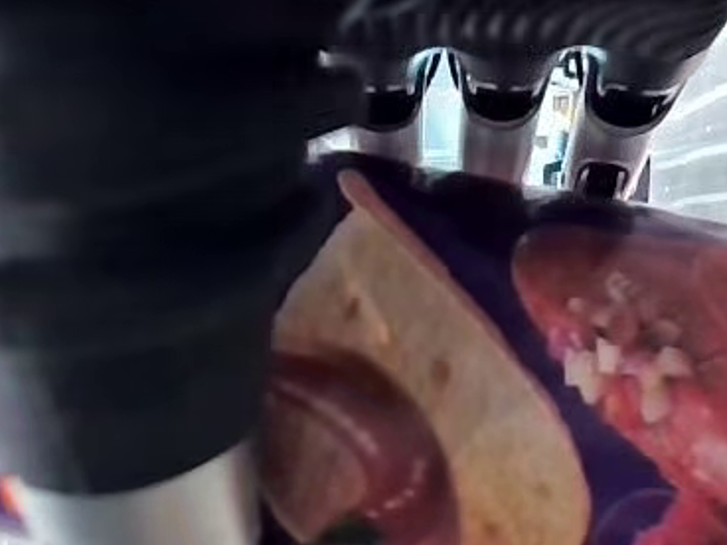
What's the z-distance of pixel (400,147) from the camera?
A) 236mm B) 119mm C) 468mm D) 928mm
B
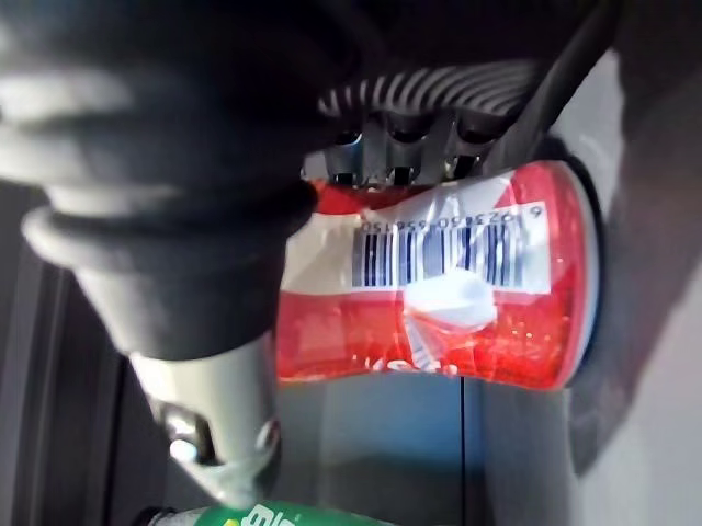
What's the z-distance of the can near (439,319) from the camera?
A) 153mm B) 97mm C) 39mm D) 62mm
B
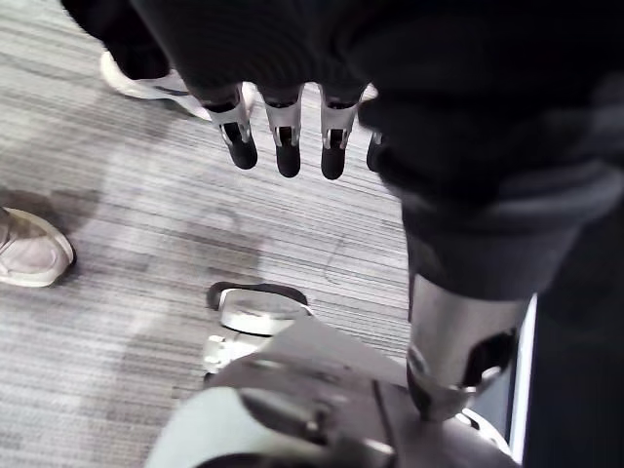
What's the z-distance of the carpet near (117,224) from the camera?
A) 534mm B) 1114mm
A
